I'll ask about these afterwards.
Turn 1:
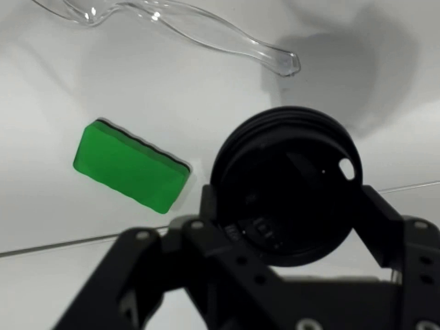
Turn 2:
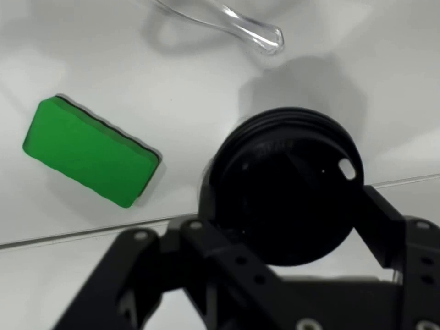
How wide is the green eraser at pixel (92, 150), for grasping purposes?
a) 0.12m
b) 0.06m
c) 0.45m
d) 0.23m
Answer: b)
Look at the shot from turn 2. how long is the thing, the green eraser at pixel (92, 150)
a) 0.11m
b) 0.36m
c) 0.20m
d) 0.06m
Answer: a)
